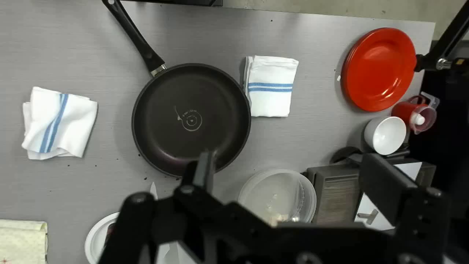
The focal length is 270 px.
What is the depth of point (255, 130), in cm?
80.0
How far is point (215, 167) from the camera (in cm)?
73.7
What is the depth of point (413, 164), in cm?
81.4
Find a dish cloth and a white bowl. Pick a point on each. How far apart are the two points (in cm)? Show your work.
Dish cloth: at (61, 124), depth ≈ 61.3 cm
White bowl: at (387, 136), depth ≈ 86.6 cm
Offset in the image plane ≈ 88.7 cm
Depth offset = 86.6 − 61.3 = 25.3 cm
Straight-line distance = √(offset in the image plane² + depth offset²) = √(88.7² + 25.3²) = 92.2 cm
